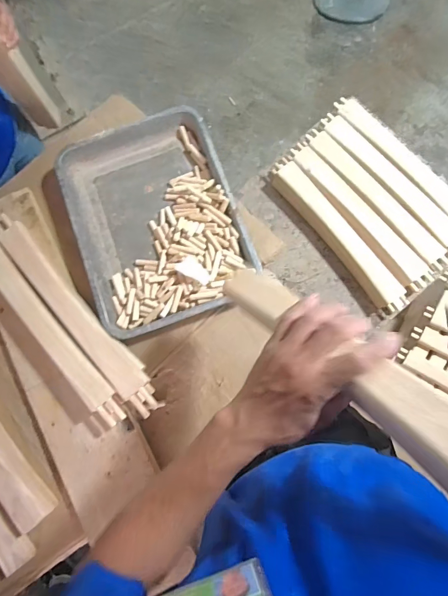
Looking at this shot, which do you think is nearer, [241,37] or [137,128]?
[137,128]

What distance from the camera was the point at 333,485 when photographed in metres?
0.38

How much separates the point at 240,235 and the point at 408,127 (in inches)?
54.56

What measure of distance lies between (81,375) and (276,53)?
1683 mm

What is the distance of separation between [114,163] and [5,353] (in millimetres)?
424

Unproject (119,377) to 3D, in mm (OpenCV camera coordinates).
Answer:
(-170, 131, 582)

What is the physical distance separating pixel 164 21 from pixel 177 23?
0.06 m

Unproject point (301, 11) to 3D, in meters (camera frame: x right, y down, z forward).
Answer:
(0.343, -1.269, 1.663)

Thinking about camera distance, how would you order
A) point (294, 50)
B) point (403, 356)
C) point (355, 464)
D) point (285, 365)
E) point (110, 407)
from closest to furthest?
point (285, 365), point (355, 464), point (110, 407), point (403, 356), point (294, 50)

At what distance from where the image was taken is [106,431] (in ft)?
2.02

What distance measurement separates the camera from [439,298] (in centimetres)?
109.0

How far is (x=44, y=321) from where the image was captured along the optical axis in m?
0.59

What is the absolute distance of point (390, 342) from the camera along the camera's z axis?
0.31 metres

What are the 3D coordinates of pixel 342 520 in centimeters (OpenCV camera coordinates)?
(10.2, 19.2, 30.0)

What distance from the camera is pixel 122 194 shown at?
0.72 metres

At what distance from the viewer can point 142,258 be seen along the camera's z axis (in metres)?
0.69

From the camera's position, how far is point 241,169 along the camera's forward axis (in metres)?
1.61

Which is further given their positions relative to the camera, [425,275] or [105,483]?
[425,275]

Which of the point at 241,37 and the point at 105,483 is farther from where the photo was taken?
the point at 241,37

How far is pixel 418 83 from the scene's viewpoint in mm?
1643

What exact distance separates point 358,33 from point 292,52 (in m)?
0.31

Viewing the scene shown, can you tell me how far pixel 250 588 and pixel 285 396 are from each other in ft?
0.48

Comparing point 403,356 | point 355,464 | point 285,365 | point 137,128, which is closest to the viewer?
point 285,365
